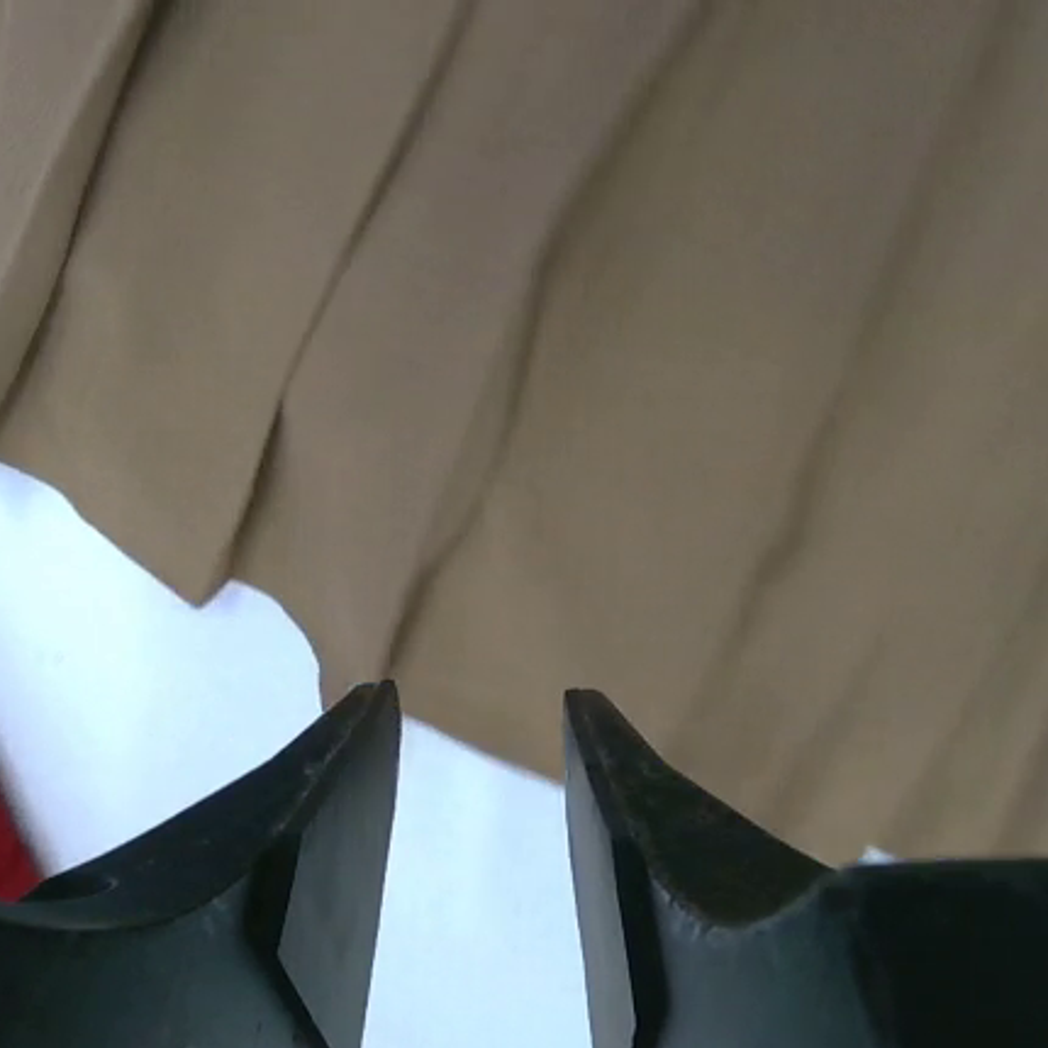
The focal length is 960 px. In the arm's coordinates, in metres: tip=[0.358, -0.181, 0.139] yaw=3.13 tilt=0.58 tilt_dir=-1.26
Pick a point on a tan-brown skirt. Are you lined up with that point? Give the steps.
Tan-brown skirt: pixel (700, 366)
Spot straight below the gripper: (582, 511)
Offset right in the picture ~ 0.030 m
Offset up in the picture ~ 0.039 m
Picture right, in the arm's axes = (cos(yaw), sin(yaw)) = (cos(3.13), sin(3.13)) = (-1.000, 0.012)
Picture up, in the arm's axes = (-sin(yaw), cos(yaw)) = (-0.012, -1.000)
Move = offset right * picture right + offset up * picture up = 0.030 * (-1.000, 0.012) + 0.039 * (-0.012, -1.000) = (-0.030, -0.039) m
New position = tip + move = (0.358, -0.181) + (-0.030, -0.039) = (0.328, -0.220) m
Distance to move = sqrt((-0.030)**2 + (-0.039)**2) = 0.049 m
Lined up (within 0.02 m)? 0.049 >= 0.02, so no
